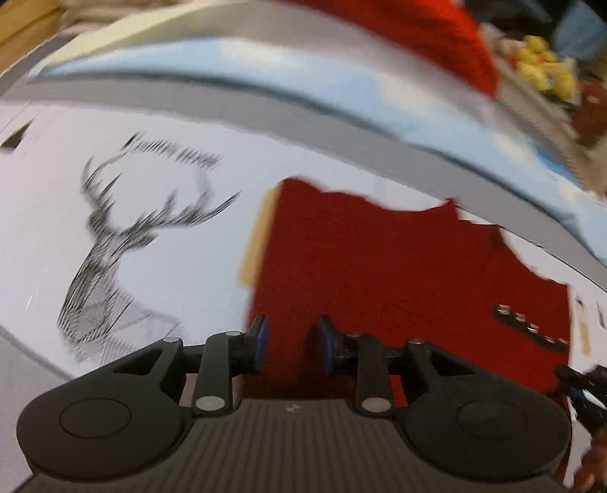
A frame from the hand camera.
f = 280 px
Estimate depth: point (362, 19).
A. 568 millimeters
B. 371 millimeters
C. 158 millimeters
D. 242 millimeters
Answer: B
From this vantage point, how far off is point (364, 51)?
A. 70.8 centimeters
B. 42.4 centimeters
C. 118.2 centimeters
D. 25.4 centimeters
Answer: B
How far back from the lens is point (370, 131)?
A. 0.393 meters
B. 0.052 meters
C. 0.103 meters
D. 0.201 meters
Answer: A
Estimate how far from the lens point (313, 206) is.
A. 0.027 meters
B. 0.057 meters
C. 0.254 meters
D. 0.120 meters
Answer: C
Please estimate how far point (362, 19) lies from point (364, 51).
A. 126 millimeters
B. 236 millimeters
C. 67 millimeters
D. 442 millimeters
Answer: C
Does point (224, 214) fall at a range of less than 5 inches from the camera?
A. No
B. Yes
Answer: A
